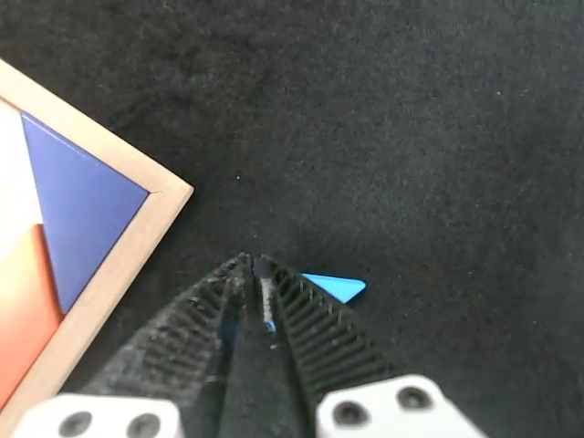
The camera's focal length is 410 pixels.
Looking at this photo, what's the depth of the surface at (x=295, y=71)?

About 150 mm.

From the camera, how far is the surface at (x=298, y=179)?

About 151 mm.

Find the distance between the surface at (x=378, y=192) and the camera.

About 153 mm.

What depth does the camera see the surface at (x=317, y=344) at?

About 94 mm.

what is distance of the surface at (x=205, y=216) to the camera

About 148 mm.

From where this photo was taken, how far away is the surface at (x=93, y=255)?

About 142 mm.

